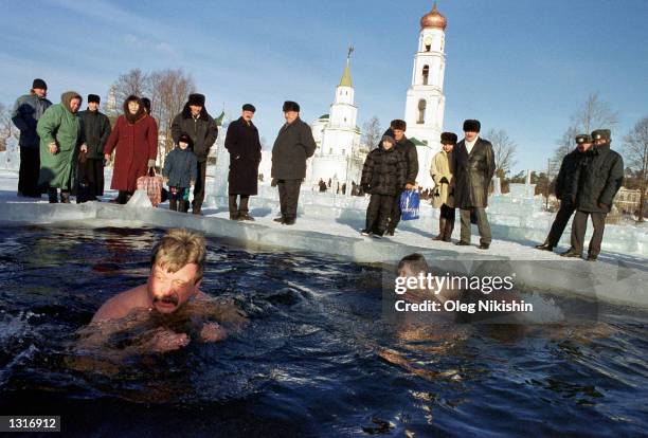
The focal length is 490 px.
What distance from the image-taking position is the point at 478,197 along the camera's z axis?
717 cm

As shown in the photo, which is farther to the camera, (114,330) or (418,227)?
(418,227)

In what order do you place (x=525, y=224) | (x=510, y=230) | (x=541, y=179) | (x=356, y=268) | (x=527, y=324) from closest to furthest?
(x=527, y=324)
(x=356, y=268)
(x=510, y=230)
(x=525, y=224)
(x=541, y=179)

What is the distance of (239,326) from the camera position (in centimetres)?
326

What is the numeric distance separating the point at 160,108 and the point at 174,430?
45.9 m

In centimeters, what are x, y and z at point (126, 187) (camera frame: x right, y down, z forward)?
(-328, -52, 812)

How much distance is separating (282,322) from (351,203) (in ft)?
53.3

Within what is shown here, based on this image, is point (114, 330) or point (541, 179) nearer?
point (114, 330)

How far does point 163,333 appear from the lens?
8.96 feet

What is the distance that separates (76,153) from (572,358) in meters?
7.89

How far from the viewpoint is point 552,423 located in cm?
218

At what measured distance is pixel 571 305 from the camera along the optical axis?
4652 mm

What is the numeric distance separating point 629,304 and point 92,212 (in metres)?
7.17

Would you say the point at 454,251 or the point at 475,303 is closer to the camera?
the point at 475,303

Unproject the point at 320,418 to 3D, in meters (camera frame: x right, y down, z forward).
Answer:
(-0.02, 0.85, 2.07)

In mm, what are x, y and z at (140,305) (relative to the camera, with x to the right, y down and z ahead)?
(-1078, 506, 2865)

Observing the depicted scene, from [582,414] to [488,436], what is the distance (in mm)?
605

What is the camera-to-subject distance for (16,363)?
2.30 meters

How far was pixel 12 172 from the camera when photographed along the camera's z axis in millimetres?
20953

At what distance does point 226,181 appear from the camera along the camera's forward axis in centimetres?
1411

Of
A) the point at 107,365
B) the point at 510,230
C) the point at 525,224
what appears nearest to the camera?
the point at 107,365

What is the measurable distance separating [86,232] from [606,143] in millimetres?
7228

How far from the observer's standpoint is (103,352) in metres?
2.54
